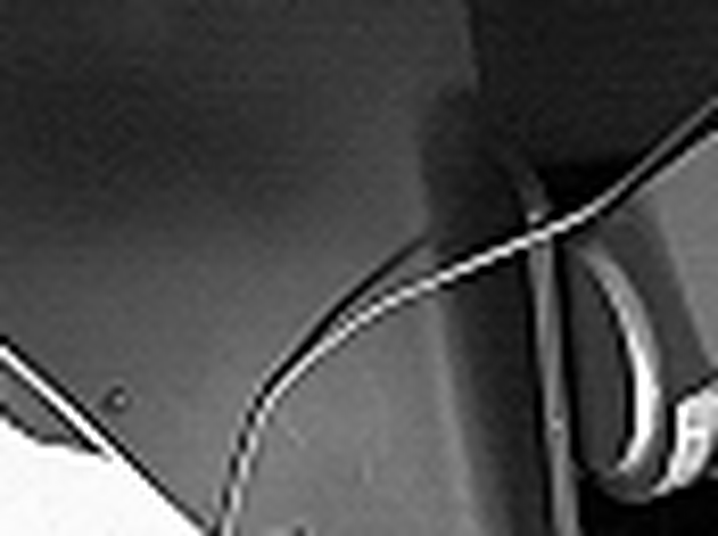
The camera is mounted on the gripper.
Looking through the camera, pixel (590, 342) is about 0.298 m away.
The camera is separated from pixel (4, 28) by 0.306 m.
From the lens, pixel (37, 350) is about 0.310 m away.
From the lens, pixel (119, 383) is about 0.316 m away.
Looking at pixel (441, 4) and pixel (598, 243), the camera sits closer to pixel (598, 243).
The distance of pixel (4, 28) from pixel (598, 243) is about 0.250 m.
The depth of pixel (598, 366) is 0.296 m.
